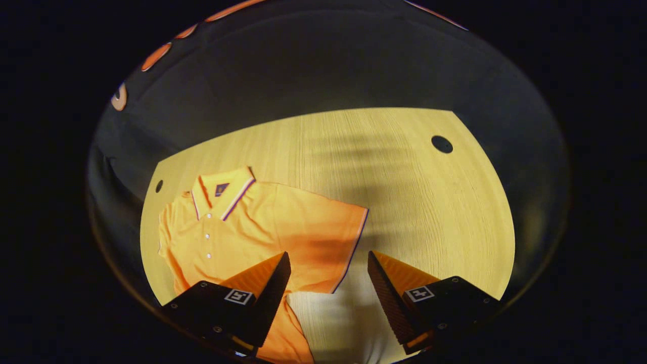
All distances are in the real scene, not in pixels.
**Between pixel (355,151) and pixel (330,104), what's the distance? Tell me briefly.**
Straight line: 0.142 m.

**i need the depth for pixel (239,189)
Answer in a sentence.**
Pixel (239,189) sits about 0.256 m away.

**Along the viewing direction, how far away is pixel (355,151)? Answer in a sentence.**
That's 0.262 m.

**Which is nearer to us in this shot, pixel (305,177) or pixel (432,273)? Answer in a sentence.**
Pixel (432,273) is closer to the camera.

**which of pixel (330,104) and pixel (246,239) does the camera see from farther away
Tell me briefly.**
Pixel (330,104), I'd say.

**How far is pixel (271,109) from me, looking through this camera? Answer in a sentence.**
It's roughly 0.298 m from the lens.

